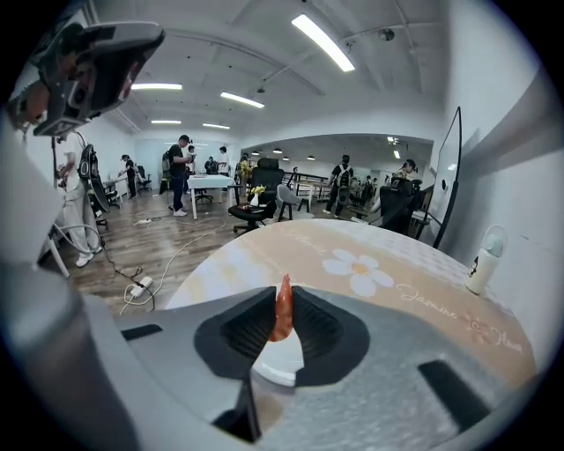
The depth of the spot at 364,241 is 17.7 inches.
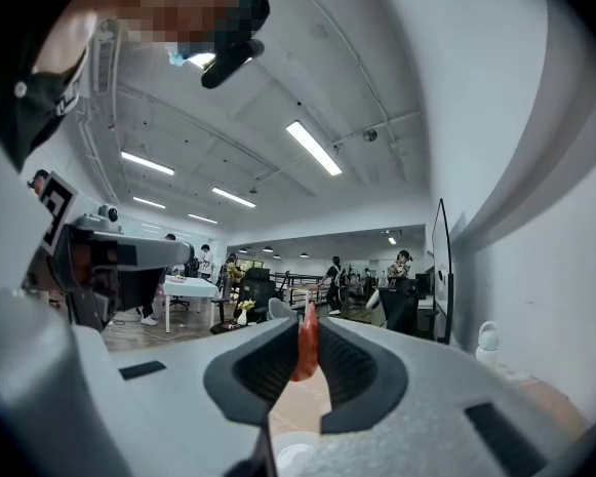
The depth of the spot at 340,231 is 140.0 inches.
